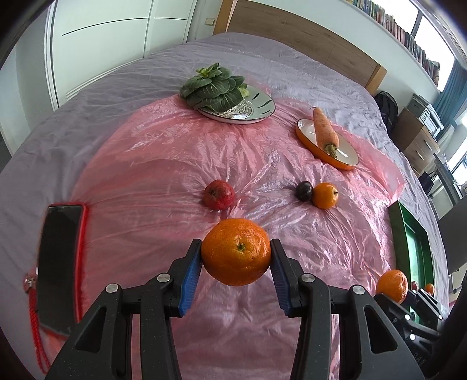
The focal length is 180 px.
Filling the blank in 'the red apple is to the ___ of the dark plum', which word makes it true, right or left?
left

If the robot grabbed at the view's centre and missed the dark plum, which way should the next attempt move, right or left?
right

Which way, right or left, should the view swing so the shot moves off the red apple and onto the carrot?
right

If the gripper always grabs whichever remaining object is closest to the camera, would it grab the carrot earlier than the red apple?
no

Imagine walking toward the camera from a point far beyond both objects along its line of sight. Which would you reach second, the carrot or the red apple?
the red apple

